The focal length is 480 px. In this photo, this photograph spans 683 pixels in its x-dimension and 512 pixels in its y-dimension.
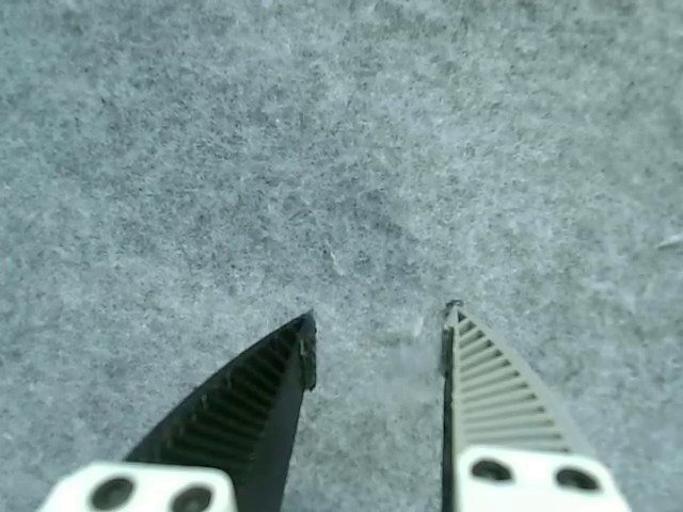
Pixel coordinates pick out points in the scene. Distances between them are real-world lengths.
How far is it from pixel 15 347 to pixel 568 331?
0.17 m

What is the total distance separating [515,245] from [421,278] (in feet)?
0.09

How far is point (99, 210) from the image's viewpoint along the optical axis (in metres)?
0.14

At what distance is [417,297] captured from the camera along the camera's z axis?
0.14 metres

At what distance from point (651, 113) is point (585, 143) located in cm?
1.8

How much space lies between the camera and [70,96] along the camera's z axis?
139mm

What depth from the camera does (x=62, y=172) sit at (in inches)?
5.62

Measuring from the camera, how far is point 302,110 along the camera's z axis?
134 mm

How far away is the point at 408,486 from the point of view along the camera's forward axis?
15.0cm

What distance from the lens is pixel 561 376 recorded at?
0.14 metres

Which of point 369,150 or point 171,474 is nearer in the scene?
point 171,474

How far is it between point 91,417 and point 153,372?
1.06 inches

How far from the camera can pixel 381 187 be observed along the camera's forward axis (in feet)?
0.45

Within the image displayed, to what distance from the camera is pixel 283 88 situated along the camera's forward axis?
0.13 m

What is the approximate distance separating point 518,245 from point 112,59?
126mm

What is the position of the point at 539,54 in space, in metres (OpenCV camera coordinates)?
(0.052, -0.054, 0.128)

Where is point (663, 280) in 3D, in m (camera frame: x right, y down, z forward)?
(0.090, 0.006, 0.134)

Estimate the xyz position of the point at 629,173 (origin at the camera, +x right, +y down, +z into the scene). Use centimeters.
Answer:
(7.8, -2.3, 13.1)

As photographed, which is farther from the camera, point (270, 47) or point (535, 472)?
point (270, 47)

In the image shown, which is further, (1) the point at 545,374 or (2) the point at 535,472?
(1) the point at 545,374

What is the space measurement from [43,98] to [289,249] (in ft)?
0.27
